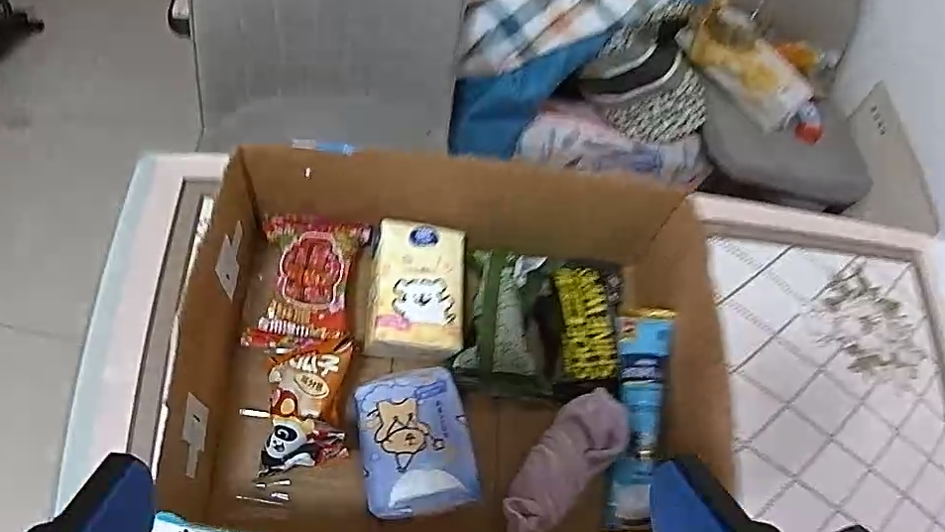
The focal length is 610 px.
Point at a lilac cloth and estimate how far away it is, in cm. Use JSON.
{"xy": [590, 430], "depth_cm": 35.8}
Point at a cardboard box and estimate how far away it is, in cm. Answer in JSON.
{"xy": [640, 224], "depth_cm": 42.0}
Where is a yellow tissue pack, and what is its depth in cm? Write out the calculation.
Position in the image: (419, 264)
Edge pixels: (412, 357), (425, 225)
Apparent size = sqrt((425 - 412)^2 + (357 - 225)^2) = 133 px
True size: about 9.3 cm
Depth = focal length * true size / apparent size = 610 * 9.3 / 133 = 42.7 cm
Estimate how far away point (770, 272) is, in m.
0.488
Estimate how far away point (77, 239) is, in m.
1.214
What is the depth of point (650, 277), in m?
0.435
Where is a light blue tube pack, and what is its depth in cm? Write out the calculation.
Position in the image: (419, 465)
Edge pixels: (402, 372), (427, 513)
Apparent size = sqrt((427 - 402)^2 + (513 - 372)^2) = 143 px
True size: about 9.1 cm
Depth = focal length * true size / apparent size = 610 * 9.1 / 143 = 38.8 cm
